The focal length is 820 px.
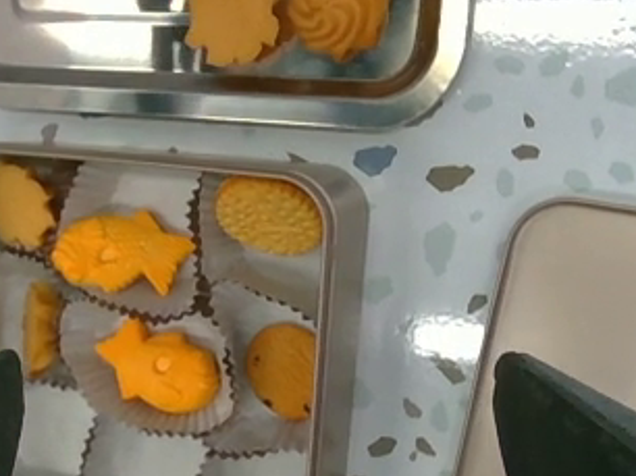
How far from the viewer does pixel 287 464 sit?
371mm

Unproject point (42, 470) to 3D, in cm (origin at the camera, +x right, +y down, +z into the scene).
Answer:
(-14.3, 12.1, 41.1)

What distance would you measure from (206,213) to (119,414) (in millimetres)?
106

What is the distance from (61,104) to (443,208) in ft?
0.60

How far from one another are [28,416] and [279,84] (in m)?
0.21

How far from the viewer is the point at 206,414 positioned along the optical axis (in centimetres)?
37.1

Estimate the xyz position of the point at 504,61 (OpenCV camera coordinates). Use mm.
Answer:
(73, -70, 333)

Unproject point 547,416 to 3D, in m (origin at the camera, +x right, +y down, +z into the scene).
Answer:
(0.034, 0.027, 0.123)

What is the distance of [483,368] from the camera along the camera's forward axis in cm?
34.6

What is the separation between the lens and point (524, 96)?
0.33m

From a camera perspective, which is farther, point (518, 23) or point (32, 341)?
point (32, 341)

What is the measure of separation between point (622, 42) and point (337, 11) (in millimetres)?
110

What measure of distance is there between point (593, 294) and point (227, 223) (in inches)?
5.95

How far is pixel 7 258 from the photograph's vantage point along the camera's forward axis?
14.97 inches

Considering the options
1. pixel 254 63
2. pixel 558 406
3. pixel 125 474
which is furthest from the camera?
pixel 125 474

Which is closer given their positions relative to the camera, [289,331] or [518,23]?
[518,23]

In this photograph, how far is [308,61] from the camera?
354mm

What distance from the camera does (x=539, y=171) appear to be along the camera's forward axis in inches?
13.12

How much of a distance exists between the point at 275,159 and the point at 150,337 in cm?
10.2

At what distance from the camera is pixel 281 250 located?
353 millimetres

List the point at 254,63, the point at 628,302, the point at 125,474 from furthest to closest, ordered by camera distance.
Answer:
1. the point at 125,474
2. the point at 254,63
3. the point at 628,302

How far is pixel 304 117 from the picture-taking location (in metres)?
0.35

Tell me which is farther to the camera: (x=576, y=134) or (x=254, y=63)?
(x=254, y=63)
